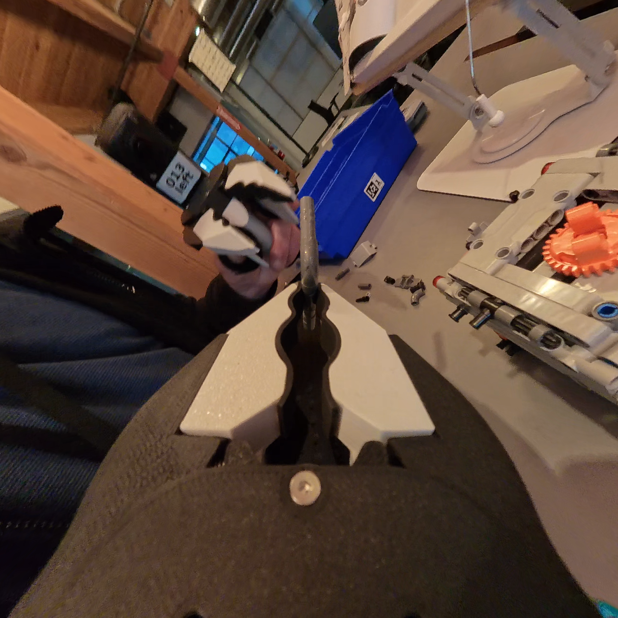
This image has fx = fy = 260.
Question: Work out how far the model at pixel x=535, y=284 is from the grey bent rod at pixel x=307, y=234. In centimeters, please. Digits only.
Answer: 9.8

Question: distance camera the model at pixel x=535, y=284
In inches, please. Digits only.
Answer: 4.2

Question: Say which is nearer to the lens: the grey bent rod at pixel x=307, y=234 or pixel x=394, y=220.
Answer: grey bent rod at pixel x=307, y=234

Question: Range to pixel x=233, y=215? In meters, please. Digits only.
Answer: 0.250

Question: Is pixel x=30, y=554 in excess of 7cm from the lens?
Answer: Yes.

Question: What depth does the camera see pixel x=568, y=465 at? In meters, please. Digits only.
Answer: 0.146

